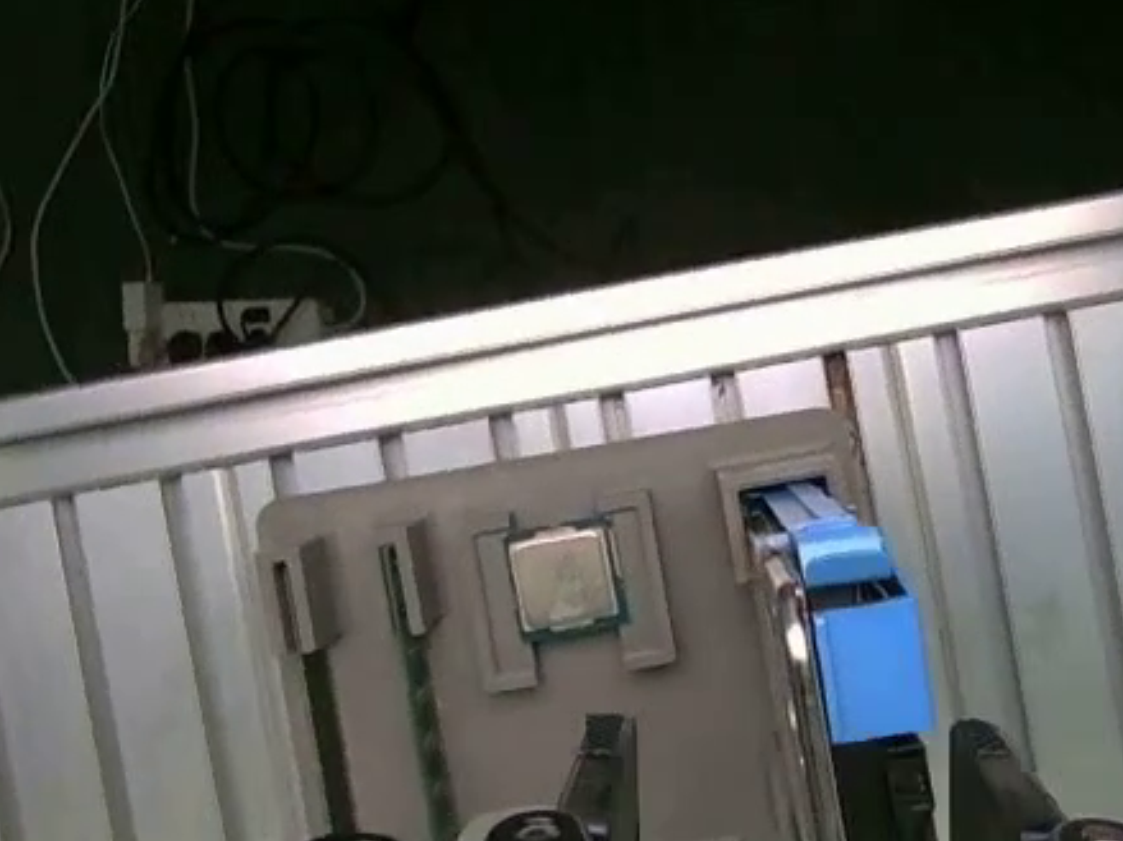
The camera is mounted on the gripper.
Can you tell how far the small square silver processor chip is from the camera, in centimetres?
33.6
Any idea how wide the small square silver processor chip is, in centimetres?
3.2
